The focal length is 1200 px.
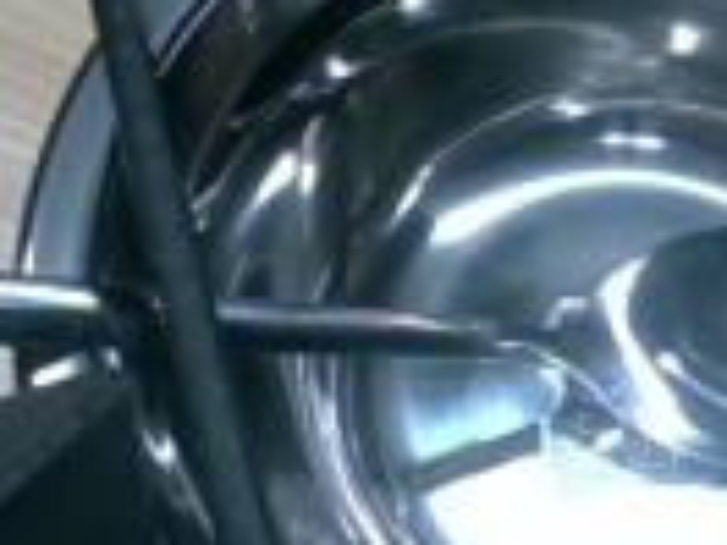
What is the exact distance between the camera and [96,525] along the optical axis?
0.263ft

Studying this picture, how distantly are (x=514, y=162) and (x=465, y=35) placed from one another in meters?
0.020

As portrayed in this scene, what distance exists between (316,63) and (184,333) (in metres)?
0.064

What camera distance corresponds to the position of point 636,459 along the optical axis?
0.514ft

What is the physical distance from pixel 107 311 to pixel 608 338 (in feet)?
0.232

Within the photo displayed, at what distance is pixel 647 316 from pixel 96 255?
0.229ft

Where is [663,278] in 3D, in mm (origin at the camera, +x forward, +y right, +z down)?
(159, 41, 1)

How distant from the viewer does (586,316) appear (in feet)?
0.522

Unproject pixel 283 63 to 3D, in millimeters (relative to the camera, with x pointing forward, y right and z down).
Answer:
(155, -9, -26)

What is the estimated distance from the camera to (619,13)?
168 mm

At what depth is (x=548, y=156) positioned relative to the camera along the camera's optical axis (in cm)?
17.5

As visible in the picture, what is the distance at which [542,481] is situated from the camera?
158mm

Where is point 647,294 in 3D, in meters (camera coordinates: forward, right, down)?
(0.158, 0.038, 0.003)

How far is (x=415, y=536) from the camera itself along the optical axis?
6.07 inches

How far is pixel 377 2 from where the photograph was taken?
0.528 feet

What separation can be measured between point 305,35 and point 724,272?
63 millimetres

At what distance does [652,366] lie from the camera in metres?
0.154
